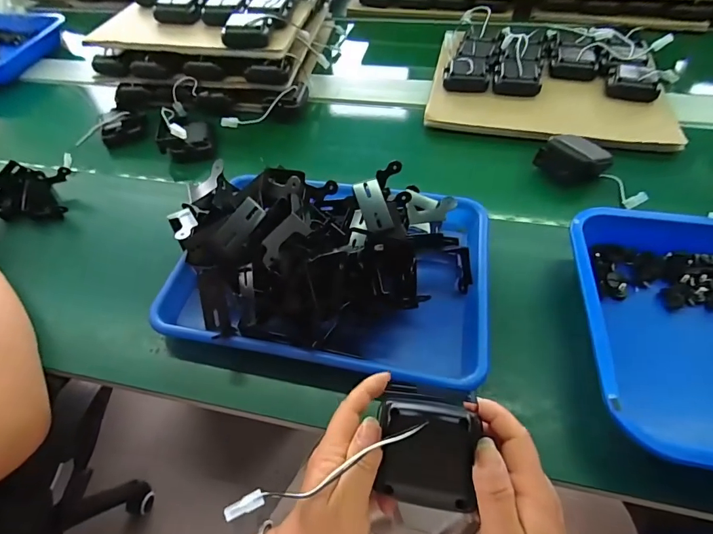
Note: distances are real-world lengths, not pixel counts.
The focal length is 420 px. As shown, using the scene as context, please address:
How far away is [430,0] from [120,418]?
1.181 metres

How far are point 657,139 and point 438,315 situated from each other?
17.51 inches

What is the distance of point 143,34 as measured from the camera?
691mm

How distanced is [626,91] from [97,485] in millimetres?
1291

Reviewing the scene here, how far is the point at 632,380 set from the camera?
17.43 inches

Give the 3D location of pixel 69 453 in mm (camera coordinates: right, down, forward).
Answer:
(-436, 284, 602)

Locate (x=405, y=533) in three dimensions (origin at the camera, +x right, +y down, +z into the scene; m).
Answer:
(0.063, 0.356, 0.561)

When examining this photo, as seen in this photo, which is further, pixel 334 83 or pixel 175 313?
pixel 334 83

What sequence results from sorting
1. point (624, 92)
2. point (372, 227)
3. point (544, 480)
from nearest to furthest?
1. point (544, 480)
2. point (372, 227)
3. point (624, 92)

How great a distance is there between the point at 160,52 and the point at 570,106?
2.147 ft

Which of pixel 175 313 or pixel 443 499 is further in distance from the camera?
pixel 175 313

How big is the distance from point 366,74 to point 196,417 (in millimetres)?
971

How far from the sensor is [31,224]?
0.541 meters

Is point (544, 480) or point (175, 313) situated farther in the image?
point (175, 313)

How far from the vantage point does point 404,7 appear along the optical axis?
944mm

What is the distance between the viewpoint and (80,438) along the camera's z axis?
0.629 m

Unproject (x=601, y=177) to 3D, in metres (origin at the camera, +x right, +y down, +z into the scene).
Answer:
(0.321, -0.119, 0.572)

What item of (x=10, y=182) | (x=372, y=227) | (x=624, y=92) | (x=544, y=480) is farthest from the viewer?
(x=624, y=92)

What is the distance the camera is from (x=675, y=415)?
16.30 inches

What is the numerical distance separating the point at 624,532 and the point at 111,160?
878mm

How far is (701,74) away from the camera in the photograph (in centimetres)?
101.1

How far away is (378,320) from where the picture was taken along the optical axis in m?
0.456

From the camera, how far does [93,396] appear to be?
2.026 feet
